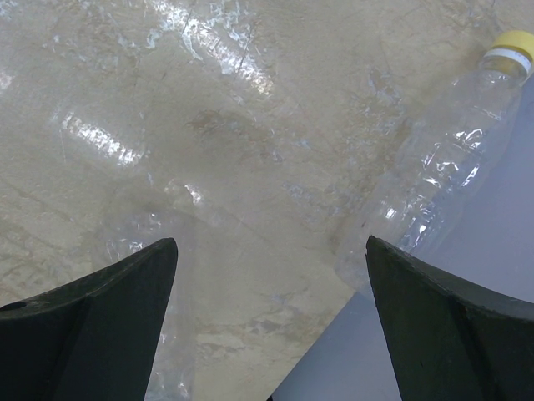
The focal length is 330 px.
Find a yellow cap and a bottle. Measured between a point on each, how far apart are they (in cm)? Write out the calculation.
Yellow cap: at (518, 39), depth ≈ 21.8 cm
Bottle: at (459, 138), depth ≈ 21.7 cm
Difference in the image plane ≈ 7.8 cm
Depth difference = 21.8 - 21.7 = 0.1 cm
Distance = √(difference in the image plane² + depth difference²) = √(7.8² + 0.1²) = 7.8 cm
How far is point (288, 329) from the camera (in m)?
0.307
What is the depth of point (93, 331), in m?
0.081
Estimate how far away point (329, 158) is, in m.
0.258
